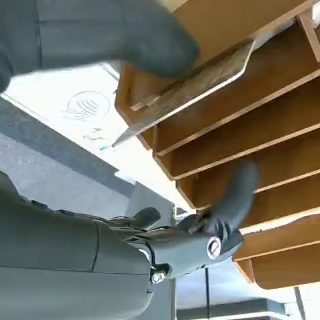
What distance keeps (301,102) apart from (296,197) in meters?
0.061

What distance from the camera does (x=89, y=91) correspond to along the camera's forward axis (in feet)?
0.678

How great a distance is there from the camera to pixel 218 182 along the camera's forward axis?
0.613ft

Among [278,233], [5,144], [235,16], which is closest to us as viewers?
[235,16]

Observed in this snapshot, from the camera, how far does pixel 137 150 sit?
30.5 centimetres

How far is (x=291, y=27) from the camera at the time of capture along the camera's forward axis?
149mm

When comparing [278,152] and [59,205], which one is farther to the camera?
[59,205]

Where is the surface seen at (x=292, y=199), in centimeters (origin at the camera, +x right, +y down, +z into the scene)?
(8.3, 2.5, 17.5)

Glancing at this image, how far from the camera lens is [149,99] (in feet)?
0.510

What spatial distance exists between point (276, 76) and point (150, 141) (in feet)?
0.259

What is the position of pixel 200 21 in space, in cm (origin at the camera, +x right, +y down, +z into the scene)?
(2.3, -7.6, 15.8)

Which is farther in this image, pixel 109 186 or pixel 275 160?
pixel 109 186

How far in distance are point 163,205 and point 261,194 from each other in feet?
4.334

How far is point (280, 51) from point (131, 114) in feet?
0.287

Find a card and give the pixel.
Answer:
(187, 90)

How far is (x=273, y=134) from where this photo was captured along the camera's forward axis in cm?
14.9

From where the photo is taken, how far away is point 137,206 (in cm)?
147.2

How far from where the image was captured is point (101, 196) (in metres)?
1.946
